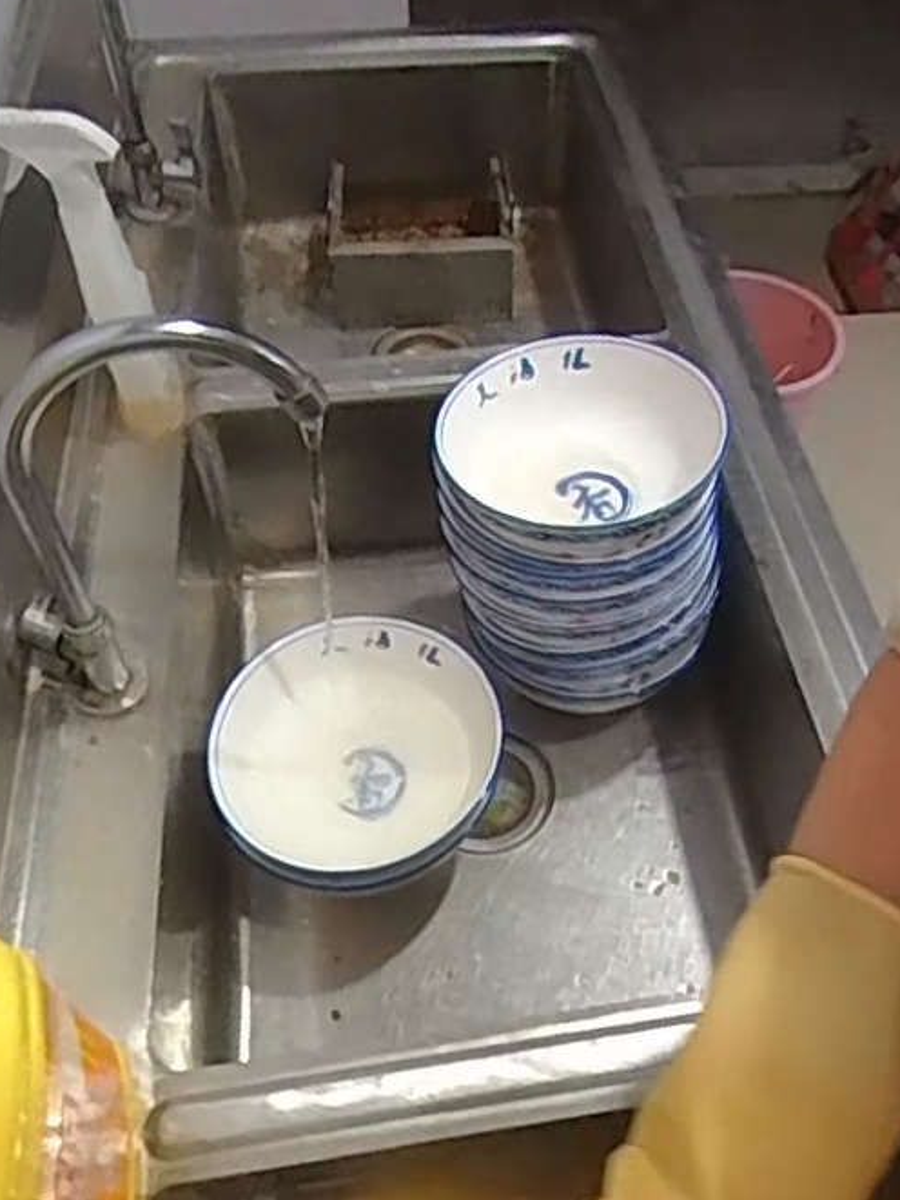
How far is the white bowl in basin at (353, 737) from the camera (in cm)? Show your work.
Edge pixels: (205, 752), (502, 752)
Physical size ≈ 21.2 cm
Apparent size = 502 − 205 = 297 px
Focal length ≈ 1100 px
Depth = focal length × physical size / apparent size = 1100 × 21.2 / 297 = 78.5 cm
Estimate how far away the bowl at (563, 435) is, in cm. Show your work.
Edge pixels: (432, 448), (727, 448)
Physical size ≈ 20.6 cm
Apparent size = 727 − 432 = 295 px
Depth = focal length × physical size / apparent size = 1100 × 20.6 / 295 = 76.8 cm
